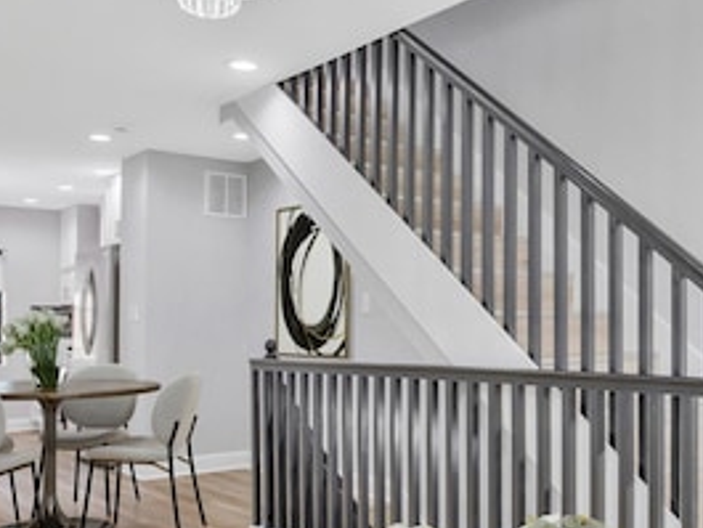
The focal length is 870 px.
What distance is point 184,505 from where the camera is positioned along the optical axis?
5652 millimetres

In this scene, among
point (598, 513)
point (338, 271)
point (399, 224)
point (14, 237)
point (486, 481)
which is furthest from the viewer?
point (14, 237)

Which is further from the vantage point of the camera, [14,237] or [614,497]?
[14,237]

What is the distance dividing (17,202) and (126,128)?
14.1 ft

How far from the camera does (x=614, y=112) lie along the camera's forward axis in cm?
421

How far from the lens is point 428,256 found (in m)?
3.94

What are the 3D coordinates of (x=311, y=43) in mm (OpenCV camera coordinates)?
(-156, -1053, 4512)

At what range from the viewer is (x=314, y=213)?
4.79 m

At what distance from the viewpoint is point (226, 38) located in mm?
4513

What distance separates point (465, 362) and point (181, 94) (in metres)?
2.79

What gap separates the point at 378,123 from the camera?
14.4 feet

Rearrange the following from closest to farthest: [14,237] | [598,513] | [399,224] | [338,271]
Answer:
[598,513] < [399,224] < [338,271] < [14,237]

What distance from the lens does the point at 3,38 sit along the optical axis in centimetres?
467

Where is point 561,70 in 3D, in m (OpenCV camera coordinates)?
(1.10, -1.01, 4.56)

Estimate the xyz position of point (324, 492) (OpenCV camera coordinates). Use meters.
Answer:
(-0.12, 1.11, 4.26)

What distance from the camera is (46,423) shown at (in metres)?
5.11

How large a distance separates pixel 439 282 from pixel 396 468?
0.83 m

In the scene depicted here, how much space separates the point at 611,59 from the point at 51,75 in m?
3.02

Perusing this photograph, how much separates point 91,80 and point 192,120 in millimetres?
971

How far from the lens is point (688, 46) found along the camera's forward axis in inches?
152

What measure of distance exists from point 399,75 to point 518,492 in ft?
7.10

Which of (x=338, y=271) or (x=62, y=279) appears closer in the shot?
(x=338, y=271)

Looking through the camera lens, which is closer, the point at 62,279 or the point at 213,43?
the point at 213,43
